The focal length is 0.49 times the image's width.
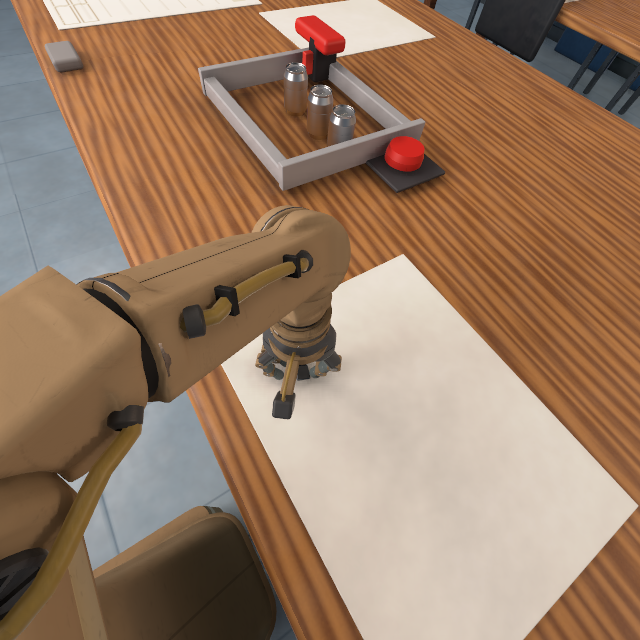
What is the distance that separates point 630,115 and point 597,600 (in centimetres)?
354.6

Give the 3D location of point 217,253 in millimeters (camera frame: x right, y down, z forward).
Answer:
(-52, -34, 168)

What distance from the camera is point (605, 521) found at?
0.386 metres

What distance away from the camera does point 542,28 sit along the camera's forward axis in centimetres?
156.0

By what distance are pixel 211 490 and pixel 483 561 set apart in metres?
0.915

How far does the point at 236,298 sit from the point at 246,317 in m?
0.024

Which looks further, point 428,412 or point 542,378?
point 542,378

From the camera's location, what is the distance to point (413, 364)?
467 millimetres

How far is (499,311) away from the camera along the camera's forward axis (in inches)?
20.85

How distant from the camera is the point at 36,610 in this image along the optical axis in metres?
0.084

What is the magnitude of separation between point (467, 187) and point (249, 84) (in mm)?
561

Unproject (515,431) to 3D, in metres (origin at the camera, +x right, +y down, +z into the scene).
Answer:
(0.255, 0.145, 0.431)

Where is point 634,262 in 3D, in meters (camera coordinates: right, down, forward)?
(0.581, -0.106, 0.611)

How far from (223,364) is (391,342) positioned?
0.239 m

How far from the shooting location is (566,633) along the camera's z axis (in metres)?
0.334

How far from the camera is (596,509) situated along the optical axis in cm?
39.1

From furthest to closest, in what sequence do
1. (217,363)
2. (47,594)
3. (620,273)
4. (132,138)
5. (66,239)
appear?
(66,239)
(132,138)
(620,273)
(217,363)
(47,594)

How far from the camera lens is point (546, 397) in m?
0.461

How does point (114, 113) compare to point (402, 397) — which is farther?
point (114, 113)

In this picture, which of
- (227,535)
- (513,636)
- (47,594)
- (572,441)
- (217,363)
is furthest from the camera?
(227,535)

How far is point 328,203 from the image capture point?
62.5cm

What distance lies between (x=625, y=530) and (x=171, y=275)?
1.813 feet
